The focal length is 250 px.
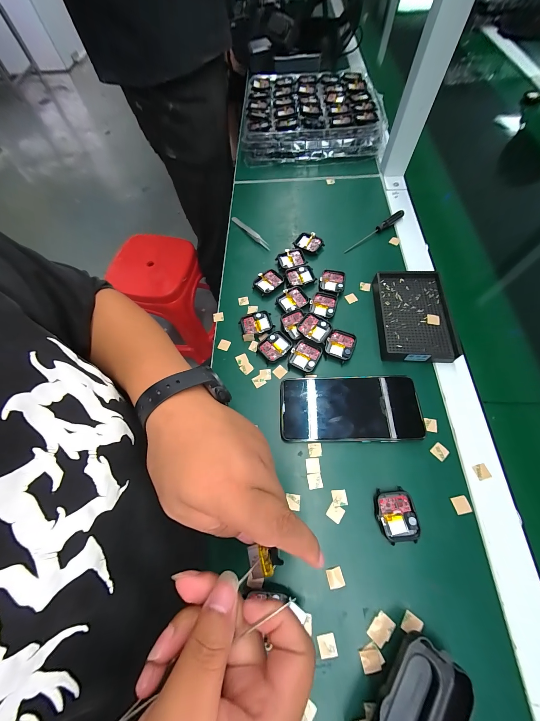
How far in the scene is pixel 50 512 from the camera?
5.73 inches

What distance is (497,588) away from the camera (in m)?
0.233

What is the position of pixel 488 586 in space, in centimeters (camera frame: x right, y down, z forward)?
(20.6, 21.3, 23.6)

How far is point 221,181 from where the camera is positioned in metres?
0.594

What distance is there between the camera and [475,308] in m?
0.828

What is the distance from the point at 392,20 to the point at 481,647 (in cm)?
270.2

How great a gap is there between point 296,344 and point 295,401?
0.263 feet

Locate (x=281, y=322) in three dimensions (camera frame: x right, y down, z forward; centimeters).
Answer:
(1.6, -5.5, 36.1)

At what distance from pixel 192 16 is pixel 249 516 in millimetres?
879

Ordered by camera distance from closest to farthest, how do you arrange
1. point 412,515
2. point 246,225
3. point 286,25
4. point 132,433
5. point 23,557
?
point 23,557 → point 132,433 → point 412,515 → point 246,225 → point 286,25

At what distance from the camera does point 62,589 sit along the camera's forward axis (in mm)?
148

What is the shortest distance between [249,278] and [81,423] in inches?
12.20

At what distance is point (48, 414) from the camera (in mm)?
158

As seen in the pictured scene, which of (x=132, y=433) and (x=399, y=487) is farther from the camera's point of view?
(x=399, y=487)

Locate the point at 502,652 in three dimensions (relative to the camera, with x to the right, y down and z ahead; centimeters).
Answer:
(20.3, 25.5, 22.0)

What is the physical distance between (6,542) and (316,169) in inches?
27.13

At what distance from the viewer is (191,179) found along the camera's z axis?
25.11 inches

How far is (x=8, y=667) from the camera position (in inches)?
4.95

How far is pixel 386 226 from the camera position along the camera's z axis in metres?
0.439

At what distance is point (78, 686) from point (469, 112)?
6.200ft

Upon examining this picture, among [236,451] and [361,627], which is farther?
[361,627]

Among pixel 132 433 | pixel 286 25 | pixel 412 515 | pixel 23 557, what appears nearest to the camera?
pixel 23 557

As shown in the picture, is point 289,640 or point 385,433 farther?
point 385,433
